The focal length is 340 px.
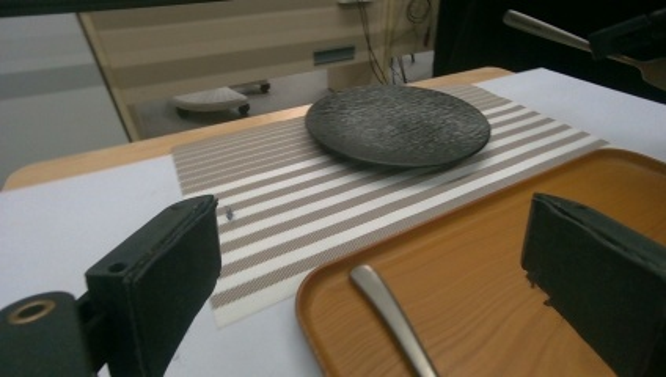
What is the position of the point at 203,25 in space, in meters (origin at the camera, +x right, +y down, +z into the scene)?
(-0.475, -0.589, 1.231)

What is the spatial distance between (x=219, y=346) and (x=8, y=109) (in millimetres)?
1332

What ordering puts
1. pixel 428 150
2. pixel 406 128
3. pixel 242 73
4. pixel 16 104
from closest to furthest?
pixel 428 150, pixel 406 128, pixel 16 104, pixel 242 73

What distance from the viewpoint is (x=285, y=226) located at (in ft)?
0.915

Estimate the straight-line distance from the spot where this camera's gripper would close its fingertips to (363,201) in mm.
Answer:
192

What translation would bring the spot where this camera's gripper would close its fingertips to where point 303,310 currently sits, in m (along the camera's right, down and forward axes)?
(-0.028, 0.067, 0.093)

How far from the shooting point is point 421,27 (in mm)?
1689

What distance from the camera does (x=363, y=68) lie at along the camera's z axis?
1.771m

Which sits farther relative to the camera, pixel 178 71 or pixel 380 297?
pixel 178 71

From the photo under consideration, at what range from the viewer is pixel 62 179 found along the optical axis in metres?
0.336

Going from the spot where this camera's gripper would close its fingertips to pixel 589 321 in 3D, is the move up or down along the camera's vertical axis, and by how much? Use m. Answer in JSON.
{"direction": "down", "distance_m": 0.022}

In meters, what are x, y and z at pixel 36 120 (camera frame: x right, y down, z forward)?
(-0.977, -0.223, 1.110)

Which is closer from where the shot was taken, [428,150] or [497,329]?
[497,329]

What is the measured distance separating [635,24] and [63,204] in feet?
1.720

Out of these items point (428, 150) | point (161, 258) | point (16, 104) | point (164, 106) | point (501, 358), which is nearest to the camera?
point (161, 258)

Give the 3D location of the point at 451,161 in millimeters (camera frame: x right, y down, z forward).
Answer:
(109, -25, 316)

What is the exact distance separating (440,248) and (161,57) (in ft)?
4.271

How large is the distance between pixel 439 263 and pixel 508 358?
7.2cm

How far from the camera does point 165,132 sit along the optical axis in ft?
5.670

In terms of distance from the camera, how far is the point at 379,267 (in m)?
0.240

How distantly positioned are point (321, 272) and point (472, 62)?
1493mm

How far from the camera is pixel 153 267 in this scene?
63mm

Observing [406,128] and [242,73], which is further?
[242,73]

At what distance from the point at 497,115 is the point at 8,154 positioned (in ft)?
4.794

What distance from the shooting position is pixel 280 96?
2.102m

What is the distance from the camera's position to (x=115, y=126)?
4.070 feet

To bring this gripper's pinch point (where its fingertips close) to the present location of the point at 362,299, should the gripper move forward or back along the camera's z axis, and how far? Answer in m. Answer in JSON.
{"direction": "forward", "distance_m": 0.105}
